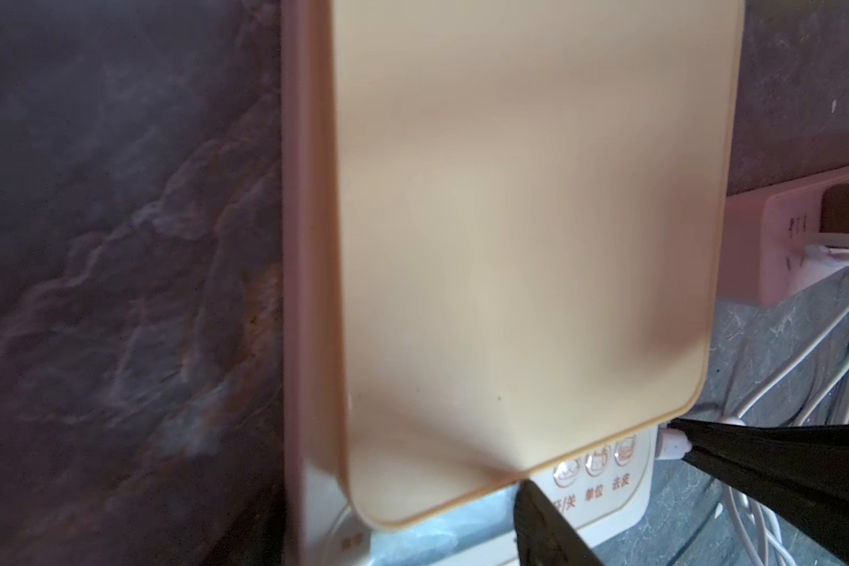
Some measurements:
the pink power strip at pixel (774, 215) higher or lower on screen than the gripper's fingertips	higher
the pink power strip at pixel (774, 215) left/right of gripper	right
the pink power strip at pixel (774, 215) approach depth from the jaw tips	3.4 in
